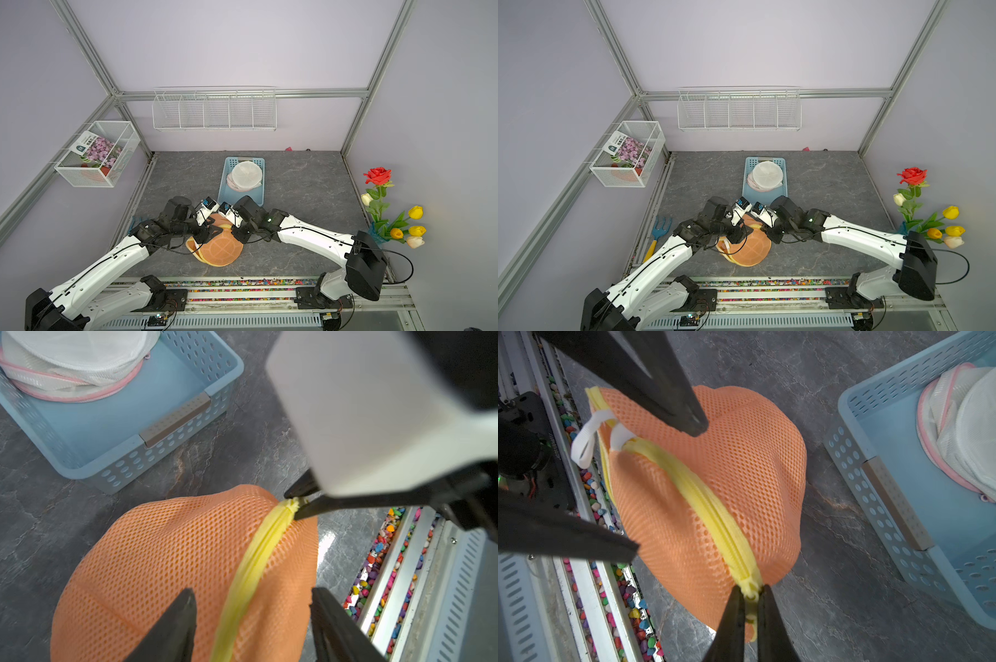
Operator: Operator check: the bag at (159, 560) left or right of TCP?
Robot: I'd say left.
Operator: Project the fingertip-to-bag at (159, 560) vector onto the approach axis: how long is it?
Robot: Approximately 2.7 cm.
